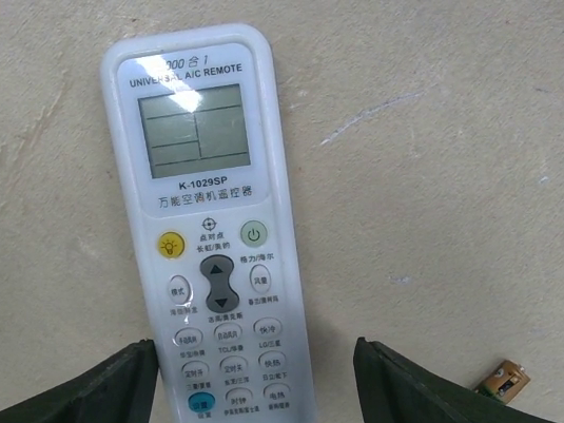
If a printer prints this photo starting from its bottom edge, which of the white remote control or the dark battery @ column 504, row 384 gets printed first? the dark battery
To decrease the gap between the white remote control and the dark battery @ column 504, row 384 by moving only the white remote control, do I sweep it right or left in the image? right
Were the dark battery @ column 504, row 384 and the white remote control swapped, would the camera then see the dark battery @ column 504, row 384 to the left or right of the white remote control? left
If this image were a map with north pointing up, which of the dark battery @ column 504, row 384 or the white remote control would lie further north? the white remote control
